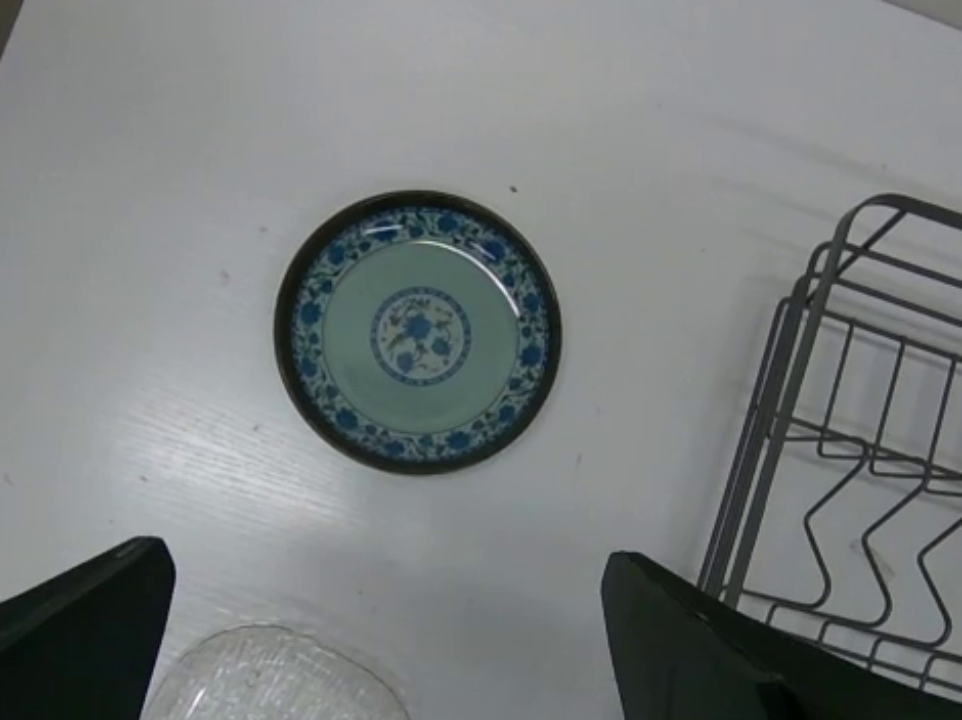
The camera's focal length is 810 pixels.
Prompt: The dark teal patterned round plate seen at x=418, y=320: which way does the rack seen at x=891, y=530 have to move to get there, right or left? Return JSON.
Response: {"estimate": "left"}

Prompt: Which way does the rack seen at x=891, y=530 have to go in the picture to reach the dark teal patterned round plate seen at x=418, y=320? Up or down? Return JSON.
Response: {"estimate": "up"}

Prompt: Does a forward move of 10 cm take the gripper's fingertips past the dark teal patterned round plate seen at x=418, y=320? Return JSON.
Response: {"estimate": false}

